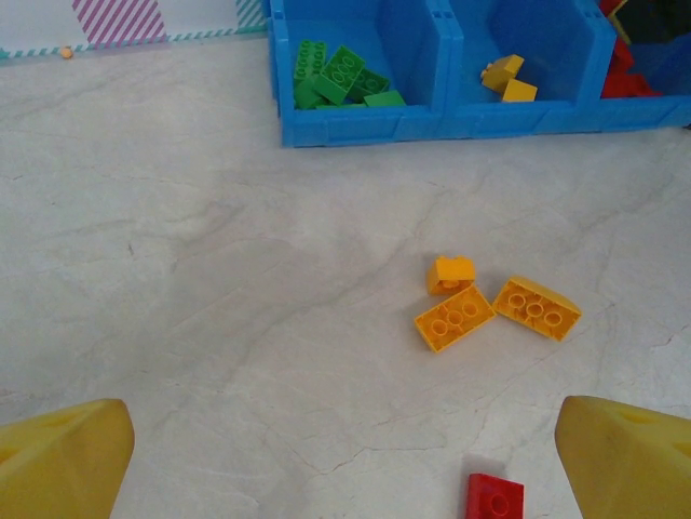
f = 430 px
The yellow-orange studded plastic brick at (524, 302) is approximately 3.5 cm in width.
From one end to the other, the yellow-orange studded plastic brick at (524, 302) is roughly 6.2 cm.
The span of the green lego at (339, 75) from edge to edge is 3.3 cm.
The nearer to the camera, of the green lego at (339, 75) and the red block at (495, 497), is the red block.
